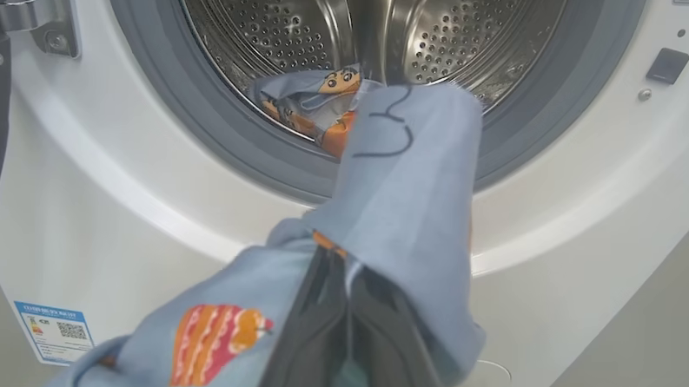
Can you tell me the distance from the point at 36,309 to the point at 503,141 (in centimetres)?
43.9

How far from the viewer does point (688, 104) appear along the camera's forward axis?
27.1cm

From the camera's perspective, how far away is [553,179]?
319 mm

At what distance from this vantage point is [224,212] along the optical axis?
0.343 metres

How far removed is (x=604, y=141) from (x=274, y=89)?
278mm

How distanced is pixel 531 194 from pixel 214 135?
0.802ft

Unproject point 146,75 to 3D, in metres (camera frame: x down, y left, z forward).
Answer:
(-0.077, 0.128, 0.274)

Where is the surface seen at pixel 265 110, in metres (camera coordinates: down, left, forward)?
(-0.074, 0.070, 0.378)

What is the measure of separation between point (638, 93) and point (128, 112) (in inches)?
13.72

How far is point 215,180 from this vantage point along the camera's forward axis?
0.326 metres

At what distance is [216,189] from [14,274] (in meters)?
0.206

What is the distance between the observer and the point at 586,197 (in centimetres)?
32.0

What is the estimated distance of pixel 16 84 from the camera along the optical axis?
0.865 feet

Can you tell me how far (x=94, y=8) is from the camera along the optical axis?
24.9 cm

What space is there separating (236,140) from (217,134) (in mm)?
14

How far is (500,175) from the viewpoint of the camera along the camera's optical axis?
0.319 metres

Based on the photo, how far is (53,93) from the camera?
27.9cm

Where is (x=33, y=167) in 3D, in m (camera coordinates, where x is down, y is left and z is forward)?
(-0.018, 0.219, 0.302)
